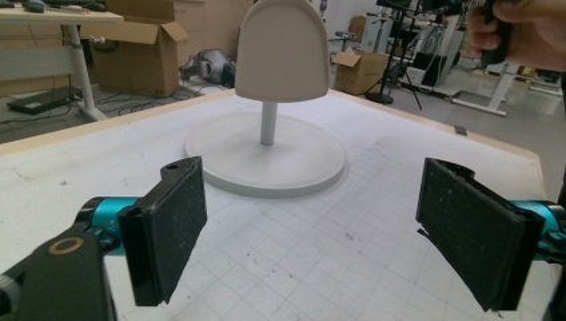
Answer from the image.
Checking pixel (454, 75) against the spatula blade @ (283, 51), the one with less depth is the spatula blade @ (283, 51).
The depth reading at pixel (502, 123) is 2.9 m.
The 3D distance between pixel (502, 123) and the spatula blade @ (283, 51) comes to 3.5 m.
